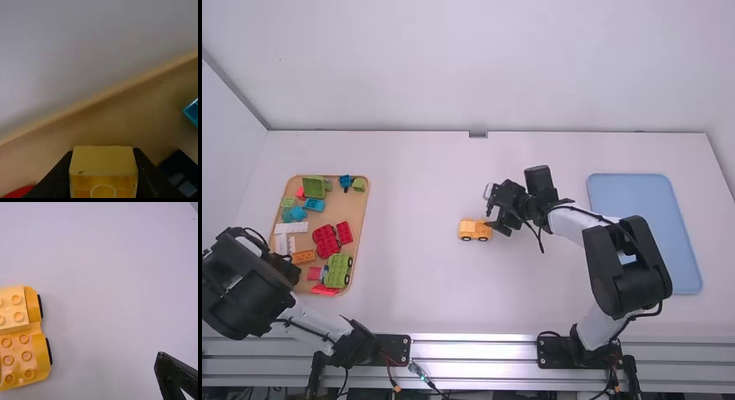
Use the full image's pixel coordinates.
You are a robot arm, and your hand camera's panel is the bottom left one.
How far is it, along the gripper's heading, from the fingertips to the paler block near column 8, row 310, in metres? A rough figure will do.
Roughly 0.05 m
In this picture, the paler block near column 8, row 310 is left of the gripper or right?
Left
